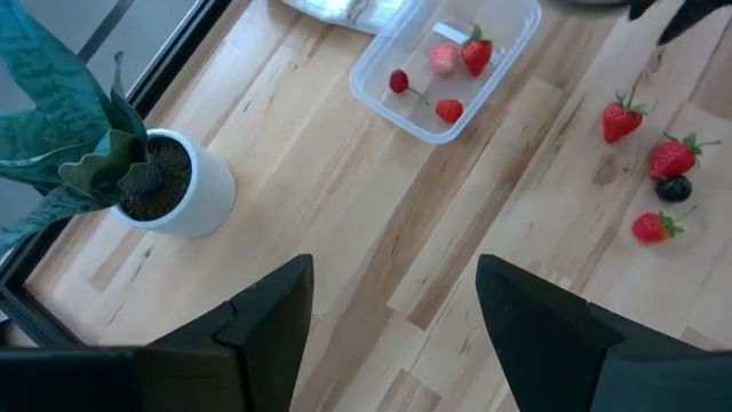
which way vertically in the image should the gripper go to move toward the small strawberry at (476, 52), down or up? up
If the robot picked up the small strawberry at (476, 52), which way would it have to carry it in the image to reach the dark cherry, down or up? down
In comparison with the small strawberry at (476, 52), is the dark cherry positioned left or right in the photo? right
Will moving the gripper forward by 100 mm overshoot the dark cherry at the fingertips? no
